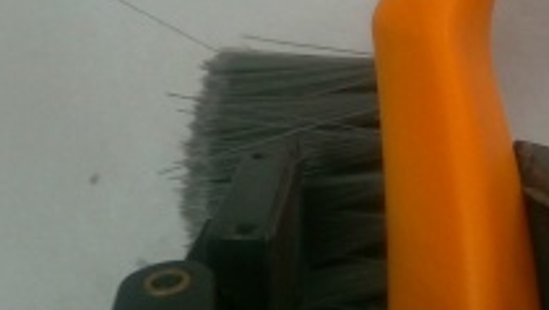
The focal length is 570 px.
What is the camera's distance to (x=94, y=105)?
0.170m

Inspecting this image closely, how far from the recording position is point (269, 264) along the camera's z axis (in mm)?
72

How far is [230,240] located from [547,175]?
0.048 metres

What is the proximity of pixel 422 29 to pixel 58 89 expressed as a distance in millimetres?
121

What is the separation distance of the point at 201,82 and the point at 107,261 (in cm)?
5.3

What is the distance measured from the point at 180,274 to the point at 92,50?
12.4cm

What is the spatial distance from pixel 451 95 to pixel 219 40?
0.091 metres

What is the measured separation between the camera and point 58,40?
18.6 centimetres

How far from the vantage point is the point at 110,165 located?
0.523 feet

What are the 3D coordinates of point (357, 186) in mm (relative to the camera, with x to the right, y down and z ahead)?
(17, 6, 110)

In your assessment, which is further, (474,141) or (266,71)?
(266,71)

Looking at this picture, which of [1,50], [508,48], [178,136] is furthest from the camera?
[1,50]

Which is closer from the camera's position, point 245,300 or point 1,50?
point 245,300

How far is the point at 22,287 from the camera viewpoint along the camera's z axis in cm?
15.2

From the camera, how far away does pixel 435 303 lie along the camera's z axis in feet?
0.249

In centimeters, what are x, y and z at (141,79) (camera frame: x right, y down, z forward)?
(-3.7, -2.2, 16.8)

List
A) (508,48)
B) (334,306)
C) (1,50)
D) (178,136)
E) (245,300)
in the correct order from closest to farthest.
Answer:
1. (245,300)
2. (334,306)
3. (508,48)
4. (178,136)
5. (1,50)

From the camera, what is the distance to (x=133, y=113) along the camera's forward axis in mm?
164

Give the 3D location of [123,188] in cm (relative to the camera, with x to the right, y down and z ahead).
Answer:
(-3.9, 0.9, 15.5)

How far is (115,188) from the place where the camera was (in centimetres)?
15.6

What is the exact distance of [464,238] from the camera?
0.078 metres

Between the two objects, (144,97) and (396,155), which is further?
(144,97)

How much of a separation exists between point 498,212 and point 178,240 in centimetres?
8.3
